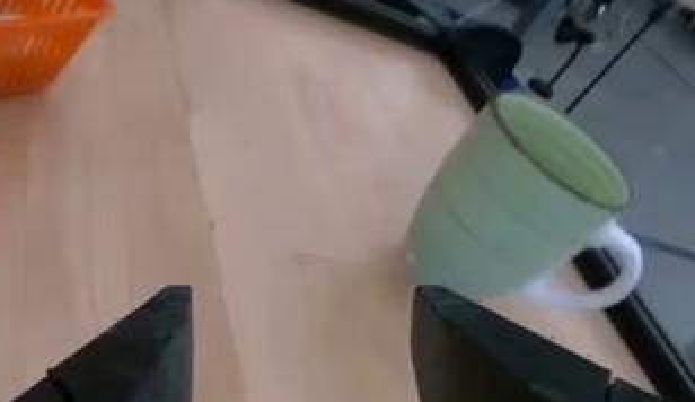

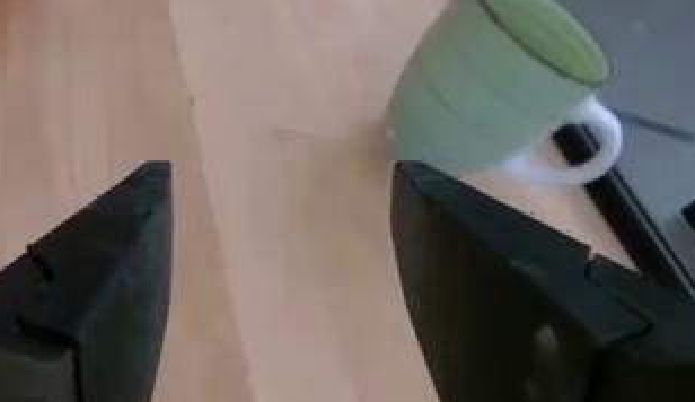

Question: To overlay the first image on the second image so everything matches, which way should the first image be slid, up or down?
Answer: up

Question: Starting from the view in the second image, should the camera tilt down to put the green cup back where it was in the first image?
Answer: no

